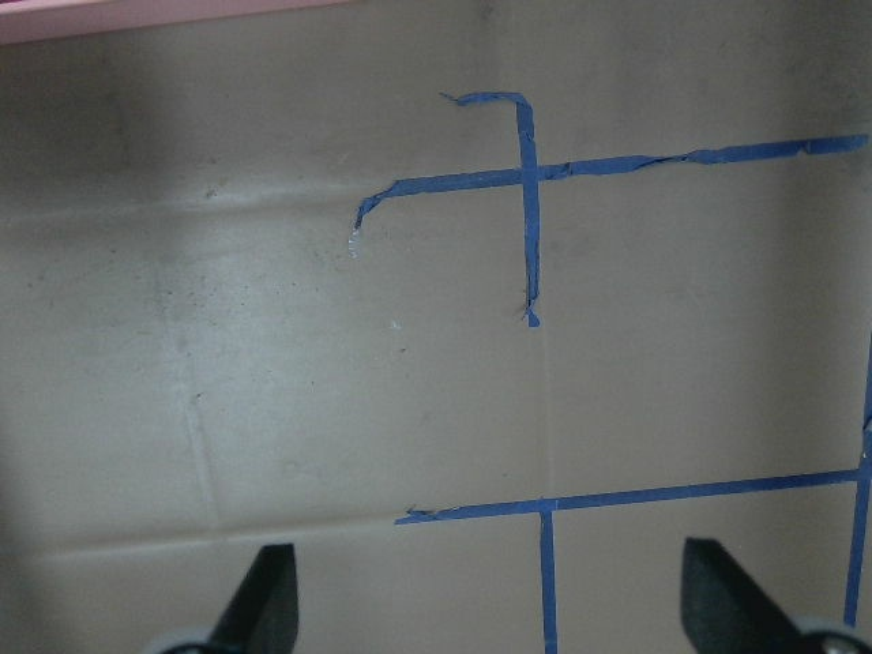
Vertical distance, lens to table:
41.7 cm
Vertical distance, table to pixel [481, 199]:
0.0 cm
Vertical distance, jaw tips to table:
27.9 cm
